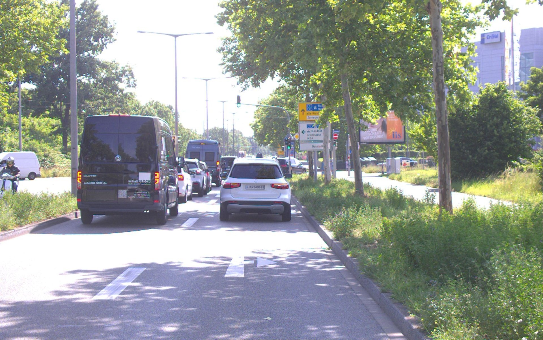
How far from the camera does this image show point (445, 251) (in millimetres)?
10844

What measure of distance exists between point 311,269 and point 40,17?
123 ft

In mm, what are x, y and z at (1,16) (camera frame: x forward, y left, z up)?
(46352, 12821, 7124)

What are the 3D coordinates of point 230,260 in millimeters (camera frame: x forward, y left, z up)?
(15001, 598, -1445)

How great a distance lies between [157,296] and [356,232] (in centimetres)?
710

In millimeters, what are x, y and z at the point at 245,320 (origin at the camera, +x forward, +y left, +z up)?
(9462, 242, -1485)

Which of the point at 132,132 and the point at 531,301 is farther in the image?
the point at 132,132

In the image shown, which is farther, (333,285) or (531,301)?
(333,285)

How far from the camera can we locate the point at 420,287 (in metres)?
9.89

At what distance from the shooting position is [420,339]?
26.4 ft

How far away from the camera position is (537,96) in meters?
58.8

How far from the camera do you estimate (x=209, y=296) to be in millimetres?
11062

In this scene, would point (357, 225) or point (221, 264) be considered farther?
point (357, 225)

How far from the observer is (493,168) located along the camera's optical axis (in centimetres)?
4906

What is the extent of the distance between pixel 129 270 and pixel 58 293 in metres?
2.41

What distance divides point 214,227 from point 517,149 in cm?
2935

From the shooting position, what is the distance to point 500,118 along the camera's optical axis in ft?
158

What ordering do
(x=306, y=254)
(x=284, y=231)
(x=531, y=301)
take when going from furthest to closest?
(x=284, y=231) → (x=306, y=254) → (x=531, y=301)

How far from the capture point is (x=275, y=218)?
26.0m

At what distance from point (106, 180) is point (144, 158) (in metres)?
1.00

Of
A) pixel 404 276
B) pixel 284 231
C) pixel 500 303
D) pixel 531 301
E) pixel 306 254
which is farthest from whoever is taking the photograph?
pixel 284 231

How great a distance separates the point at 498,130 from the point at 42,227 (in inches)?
1254

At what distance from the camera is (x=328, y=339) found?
848 cm
